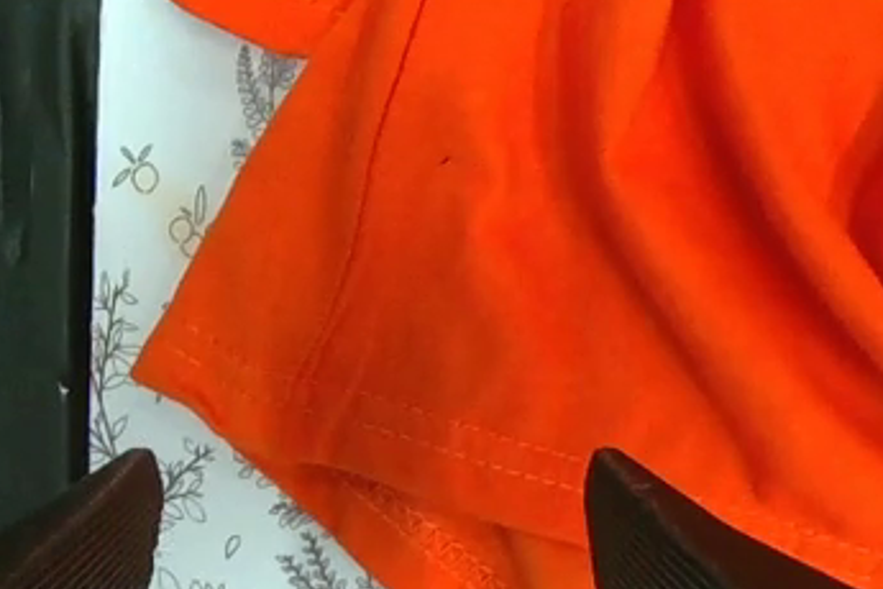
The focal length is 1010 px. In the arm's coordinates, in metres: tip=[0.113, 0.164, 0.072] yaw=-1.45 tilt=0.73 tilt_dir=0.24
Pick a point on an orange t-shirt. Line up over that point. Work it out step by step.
Orange t-shirt: pixel (733, 131)
Going straight down, the gripper lands at: (401, 399)
Error right in the picture: about 0.060 m
Error up in the picture: about 0.051 m
Picture right, in the arm's axes = (cos(yaw), sin(yaw)) = (cos(-1.45), sin(-1.45)) = (0.121, -0.993)
Picture up, in the arm's axes = (-sin(yaw), cos(yaw)) = (0.993, 0.121)
Move = error right * picture right + error up * picture up = 0.060 * (0.121, -0.993) + 0.051 * (0.993, 0.121) = (0.058, -0.053) m
Target = tip + move = (0.113, 0.164) + (0.058, -0.053) = (0.171, 0.111) m
Distance to move = sqrt(0.058^2 + (-0.053)^2) = 0.079 m
Lined up already (within 0.02 m)? 0.079 >= 0.02, so no
